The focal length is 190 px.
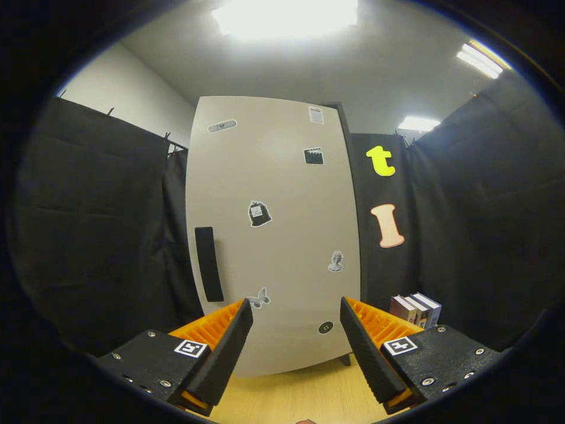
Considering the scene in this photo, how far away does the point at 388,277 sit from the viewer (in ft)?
3.258

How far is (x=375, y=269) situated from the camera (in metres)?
1.033

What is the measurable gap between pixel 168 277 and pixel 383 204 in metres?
1.441

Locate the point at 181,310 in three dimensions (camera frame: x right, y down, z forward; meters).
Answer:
(-0.611, 0.644, 0.880)

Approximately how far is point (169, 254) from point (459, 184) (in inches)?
66.77

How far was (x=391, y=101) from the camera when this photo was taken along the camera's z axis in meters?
2.009

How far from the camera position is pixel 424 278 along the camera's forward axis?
873mm

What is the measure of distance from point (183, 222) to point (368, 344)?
3.806ft

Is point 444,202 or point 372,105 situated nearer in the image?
point 444,202

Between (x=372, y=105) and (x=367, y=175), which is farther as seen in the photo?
(x=372, y=105)

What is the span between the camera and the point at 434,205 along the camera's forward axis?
0.924 m

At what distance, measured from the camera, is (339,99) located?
84.22 inches

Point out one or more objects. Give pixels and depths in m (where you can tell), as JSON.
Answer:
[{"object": "counter", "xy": [293, 394]}, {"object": "books", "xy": [419, 307], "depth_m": 0.409}, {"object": "dark handle", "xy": [208, 264]}, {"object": "cabinet door", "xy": [276, 235]}]

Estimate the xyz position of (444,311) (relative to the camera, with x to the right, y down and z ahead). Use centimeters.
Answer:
(91.5, 65.4, 65.6)

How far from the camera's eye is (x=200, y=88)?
1.766 meters

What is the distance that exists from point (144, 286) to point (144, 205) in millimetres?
533

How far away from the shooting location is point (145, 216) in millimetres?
927

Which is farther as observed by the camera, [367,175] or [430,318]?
[367,175]
